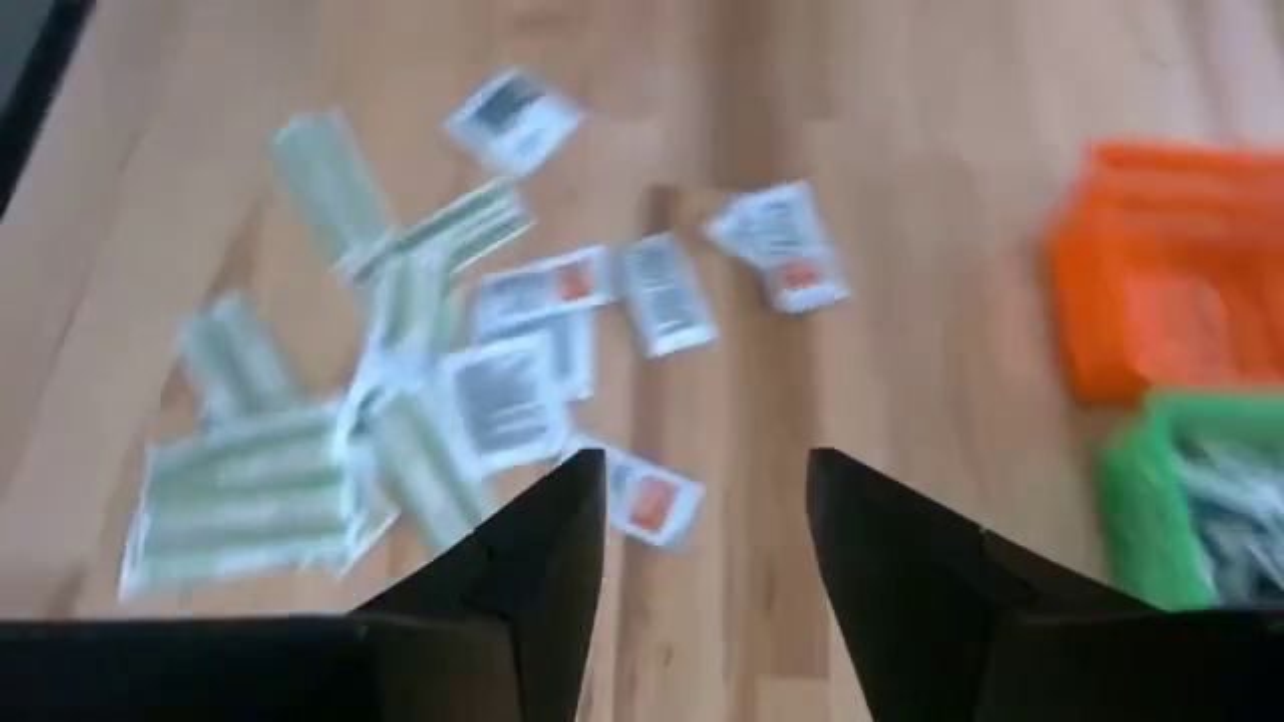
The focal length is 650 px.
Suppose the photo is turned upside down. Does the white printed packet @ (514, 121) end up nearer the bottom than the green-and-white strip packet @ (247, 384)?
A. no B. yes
B
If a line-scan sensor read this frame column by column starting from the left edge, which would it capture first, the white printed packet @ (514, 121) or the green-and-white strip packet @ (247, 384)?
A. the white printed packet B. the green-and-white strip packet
B
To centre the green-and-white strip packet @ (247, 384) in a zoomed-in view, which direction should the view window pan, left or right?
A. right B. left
B
